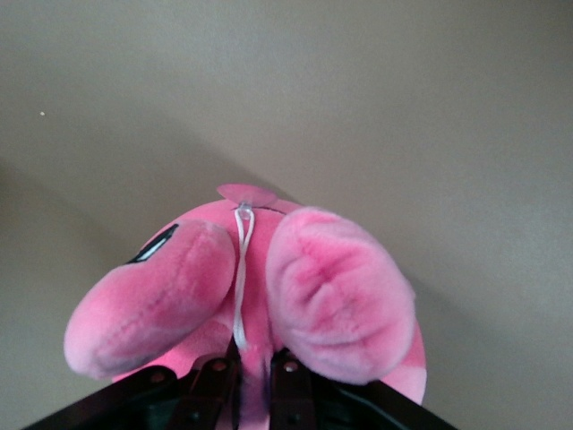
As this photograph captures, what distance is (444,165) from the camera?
0.237 meters

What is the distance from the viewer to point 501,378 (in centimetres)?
25.9

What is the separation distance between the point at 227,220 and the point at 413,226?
15.1cm

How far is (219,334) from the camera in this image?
13.3 centimetres

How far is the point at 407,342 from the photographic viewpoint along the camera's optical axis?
4.06 inches

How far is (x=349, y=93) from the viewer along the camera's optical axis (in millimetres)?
235

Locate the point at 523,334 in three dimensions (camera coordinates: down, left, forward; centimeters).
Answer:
(8.7, -17.2, 25.2)

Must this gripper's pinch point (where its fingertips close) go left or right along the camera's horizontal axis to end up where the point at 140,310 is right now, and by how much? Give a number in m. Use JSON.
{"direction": "left", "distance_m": 0.035}

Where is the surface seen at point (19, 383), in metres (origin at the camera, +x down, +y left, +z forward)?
(0.146, 0.236, 0.301)

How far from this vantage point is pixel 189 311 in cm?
11.6

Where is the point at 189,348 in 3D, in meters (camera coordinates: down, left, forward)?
(0.050, 0.038, 0.130)

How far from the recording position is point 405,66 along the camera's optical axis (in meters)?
0.229

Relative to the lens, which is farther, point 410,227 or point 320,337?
point 410,227

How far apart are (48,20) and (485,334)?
0.390 meters

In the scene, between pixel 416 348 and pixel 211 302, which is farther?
pixel 416 348

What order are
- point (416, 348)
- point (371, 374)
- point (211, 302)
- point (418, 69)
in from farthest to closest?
point (418, 69), point (416, 348), point (211, 302), point (371, 374)

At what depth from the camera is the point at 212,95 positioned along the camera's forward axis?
0.243 meters

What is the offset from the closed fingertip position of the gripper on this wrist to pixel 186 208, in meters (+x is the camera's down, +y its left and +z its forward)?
(-0.066, 0.066, 0.095)

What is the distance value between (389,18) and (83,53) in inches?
8.43

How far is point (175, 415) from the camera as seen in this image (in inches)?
3.51

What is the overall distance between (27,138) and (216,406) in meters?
0.271

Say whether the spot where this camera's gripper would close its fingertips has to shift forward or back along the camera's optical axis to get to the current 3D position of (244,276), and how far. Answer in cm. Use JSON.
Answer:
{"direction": "back", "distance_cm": 2.7}

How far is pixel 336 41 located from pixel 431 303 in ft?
0.645

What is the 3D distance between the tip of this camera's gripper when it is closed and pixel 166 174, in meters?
0.152

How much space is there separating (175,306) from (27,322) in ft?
0.860

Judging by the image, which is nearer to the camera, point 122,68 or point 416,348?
point 416,348

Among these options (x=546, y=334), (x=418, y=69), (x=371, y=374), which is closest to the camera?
(x=371, y=374)
